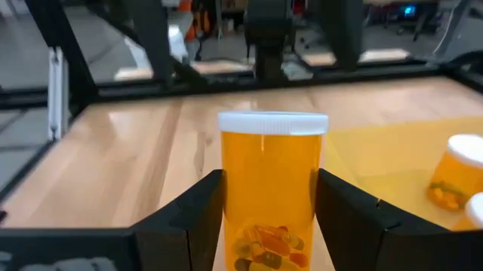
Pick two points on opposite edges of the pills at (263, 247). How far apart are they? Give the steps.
Actual size ≈ 2.7 cm
Edge pixels: (232, 247), (303, 247)
Apparent size = 303 - 232 = 71 px
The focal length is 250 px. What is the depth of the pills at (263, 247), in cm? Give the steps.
Depth = focal length * actual size / apparent size = 250 * 2.7 / 71 = 9.5 cm
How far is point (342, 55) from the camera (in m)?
0.10
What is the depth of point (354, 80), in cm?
49.4
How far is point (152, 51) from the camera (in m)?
0.10
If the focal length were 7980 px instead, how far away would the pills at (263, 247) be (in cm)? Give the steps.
Depth = focal length * actual size / apparent size = 7980 * 2.7 / 71 = 303.5 cm
